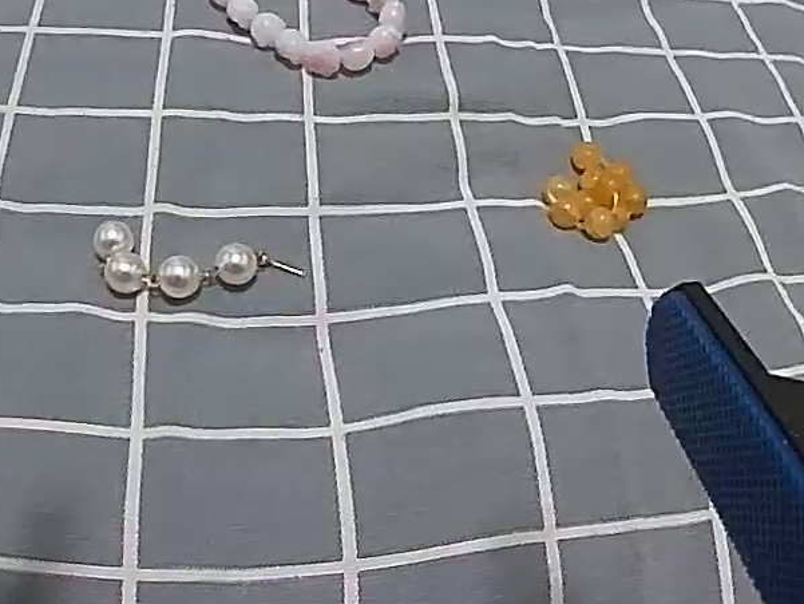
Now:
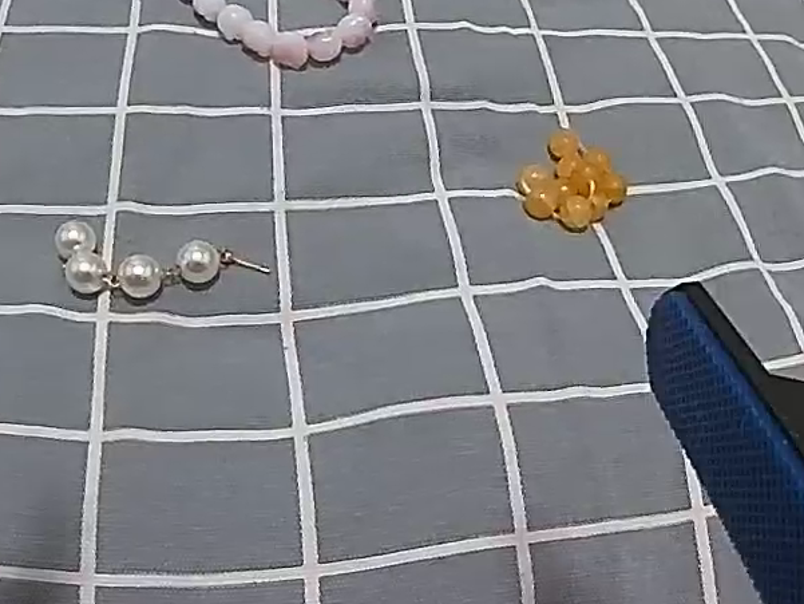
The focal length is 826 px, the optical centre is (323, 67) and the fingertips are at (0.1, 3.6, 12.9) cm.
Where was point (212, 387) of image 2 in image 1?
[248, 386]
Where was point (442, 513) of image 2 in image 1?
[473, 511]
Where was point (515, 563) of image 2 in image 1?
[544, 559]
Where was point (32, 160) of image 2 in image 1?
[67, 160]
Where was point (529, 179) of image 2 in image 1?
[554, 190]
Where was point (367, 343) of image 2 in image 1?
[397, 346]
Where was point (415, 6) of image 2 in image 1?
[442, 18]
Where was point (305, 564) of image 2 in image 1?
[344, 559]
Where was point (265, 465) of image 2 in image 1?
[302, 463]
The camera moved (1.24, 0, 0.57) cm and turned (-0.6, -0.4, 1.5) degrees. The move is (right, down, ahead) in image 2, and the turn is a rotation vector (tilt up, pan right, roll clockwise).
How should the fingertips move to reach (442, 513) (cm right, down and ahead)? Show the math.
In image 1: (473, 511)
Lens distortion: too large to triangulate
Depth ≈ 17.1 cm
Right of the camera ≈ 2.8 cm
Down from the camera ≈ 10.4 cm
From the fingertips = (right, down, depth) - fingertips = (2.8, 10.4, 17.1) - (0.1, 3.6, 12.9) = (2.7, 6.8, 4.2) cm
Would closing now pinch that exact spot? no
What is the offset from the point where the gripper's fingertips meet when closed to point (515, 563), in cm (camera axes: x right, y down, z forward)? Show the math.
In image 1: (544, 559)
Lens distortion: too large to triangulate
Depth ≈ 16.2 cm
Right of the camera ≈ 4.4 cm
Down from the camera ≈ 11.4 cm
From the fingertips = (right, down, depth) - fingertips = (4.4, 11.4, 16.2) - (0.1, 3.6, 12.9) = (4.3, 7.8, 3.3) cm
Would closing now pinch that exact spot? no
